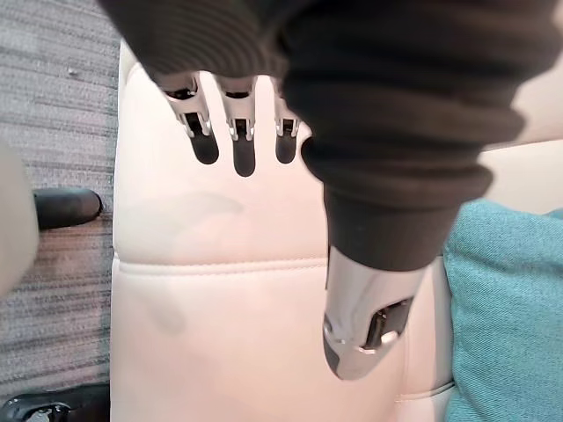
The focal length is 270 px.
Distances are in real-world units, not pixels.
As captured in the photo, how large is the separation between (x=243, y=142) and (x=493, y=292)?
0.338 metres

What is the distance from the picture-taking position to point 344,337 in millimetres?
77

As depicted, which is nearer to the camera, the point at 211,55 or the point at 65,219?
the point at 211,55

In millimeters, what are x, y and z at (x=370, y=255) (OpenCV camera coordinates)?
(21, 9, 67)

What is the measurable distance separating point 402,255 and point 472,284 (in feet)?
1.122

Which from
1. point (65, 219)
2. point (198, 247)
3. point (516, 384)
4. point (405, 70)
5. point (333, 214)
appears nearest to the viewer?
point (405, 70)

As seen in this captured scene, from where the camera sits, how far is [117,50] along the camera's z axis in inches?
21.69

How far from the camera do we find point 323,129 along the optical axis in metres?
0.061

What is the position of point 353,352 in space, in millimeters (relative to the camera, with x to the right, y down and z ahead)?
(19, 40, 79)

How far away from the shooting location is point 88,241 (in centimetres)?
49.9

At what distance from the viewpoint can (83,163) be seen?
1.602 ft

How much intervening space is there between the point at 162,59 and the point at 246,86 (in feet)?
0.173

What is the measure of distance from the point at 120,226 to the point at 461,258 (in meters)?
0.391

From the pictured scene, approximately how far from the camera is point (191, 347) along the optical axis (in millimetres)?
216

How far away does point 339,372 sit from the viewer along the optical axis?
8.7cm

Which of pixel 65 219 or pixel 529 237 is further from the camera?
pixel 65 219

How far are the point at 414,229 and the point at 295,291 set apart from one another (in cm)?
17.9

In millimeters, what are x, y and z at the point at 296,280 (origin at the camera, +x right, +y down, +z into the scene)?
(7, 54, 230)

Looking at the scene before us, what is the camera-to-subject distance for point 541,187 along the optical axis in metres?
0.460

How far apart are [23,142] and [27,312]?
0.289 metres

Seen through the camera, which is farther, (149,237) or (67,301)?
(67,301)

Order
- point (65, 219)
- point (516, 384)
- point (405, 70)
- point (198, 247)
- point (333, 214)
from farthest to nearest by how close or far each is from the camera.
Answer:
1. point (65, 219)
2. point (516, 384)
3. point (198, 247)
4. point (333, 214)
5. point (405, 70)

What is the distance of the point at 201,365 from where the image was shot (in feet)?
0.706
